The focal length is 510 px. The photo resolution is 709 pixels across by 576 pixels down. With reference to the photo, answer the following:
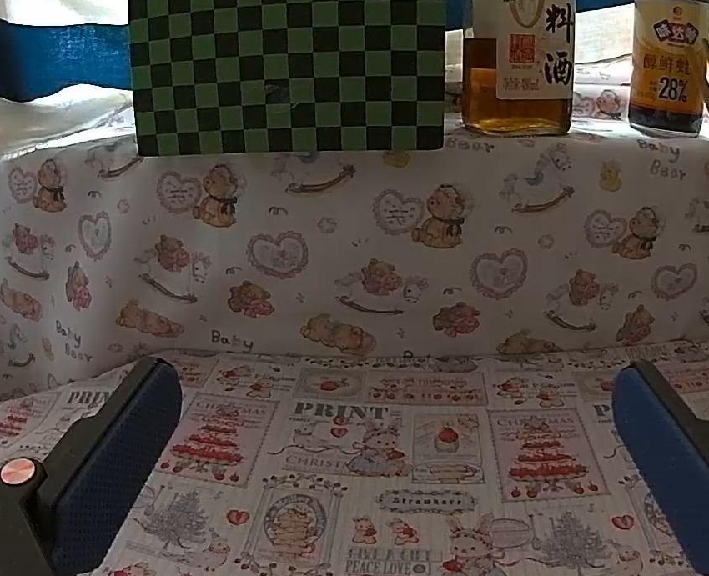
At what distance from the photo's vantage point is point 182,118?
0.26 m

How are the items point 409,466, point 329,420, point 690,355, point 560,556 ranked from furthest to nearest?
point 690,355 → point 329,420 → point 409,466 → point 560,556

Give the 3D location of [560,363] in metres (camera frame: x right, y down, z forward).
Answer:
(0.136, 0.053, 0.321)

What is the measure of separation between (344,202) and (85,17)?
0.23 m

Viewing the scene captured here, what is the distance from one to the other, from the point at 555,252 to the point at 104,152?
294 mm

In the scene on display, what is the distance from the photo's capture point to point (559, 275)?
0.30 metres

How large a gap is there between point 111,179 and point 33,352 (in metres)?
0.18

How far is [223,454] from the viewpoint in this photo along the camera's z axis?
25.7 cm

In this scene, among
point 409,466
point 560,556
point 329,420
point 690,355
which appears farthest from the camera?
point 690,355

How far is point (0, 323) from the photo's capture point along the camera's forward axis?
0.36 metres

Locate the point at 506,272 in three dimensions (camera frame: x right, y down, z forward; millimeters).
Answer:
(92, -8, 303)

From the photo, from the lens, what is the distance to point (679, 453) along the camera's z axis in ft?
0.24

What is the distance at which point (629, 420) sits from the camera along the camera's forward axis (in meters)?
0.10

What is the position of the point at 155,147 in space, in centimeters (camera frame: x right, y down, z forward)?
(-11.4, -7.6, 26.8)

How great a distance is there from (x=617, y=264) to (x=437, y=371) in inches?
5.40

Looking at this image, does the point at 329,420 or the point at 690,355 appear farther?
the point at 690,355

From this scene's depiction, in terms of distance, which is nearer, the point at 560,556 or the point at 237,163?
the point at 560,556

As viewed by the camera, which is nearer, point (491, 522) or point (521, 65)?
point (491, 522)

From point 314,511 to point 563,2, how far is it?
31.0 centimetres

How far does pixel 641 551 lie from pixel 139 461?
202 millimetres

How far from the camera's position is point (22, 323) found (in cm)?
35.4

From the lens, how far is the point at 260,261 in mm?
306

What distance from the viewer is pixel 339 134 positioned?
0.26m
